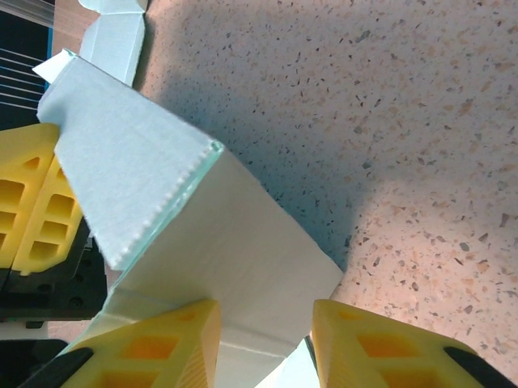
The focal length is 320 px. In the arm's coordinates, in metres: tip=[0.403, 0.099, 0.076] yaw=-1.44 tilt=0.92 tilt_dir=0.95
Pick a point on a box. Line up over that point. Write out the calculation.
Box: pixel (235, 266)
Going straight down, the gripper lands at: (368, 286)
Error right in the picture ~ -0.005 m
Error up in the picture ~ 0.014 m
Picture right, in the arm's axes = (cos(yaw), sin(yaw)) = (cos(-1.44), sin(-1.44)) = (0.130, -0.991)
Picture up, in the arm's axes = (-sin(yaw), cos(yaw)) = (0.991, 0.130)
Move = error right * picture right + error up * picture up = -0.005 * (0.130, -0.991) + 0.014 * (0.991, 0.130) = (0.013, 0.007) m
Goal = tip + move = (0.403, 0.099) + (0.013, 0.007) = (0.416, 0.106) m
Length of the move = sqrt(0.013**2 + 0.007**2) = 0.015 m
Already lined up (within 0.02 m)? 0.015 < 0.02, so yes
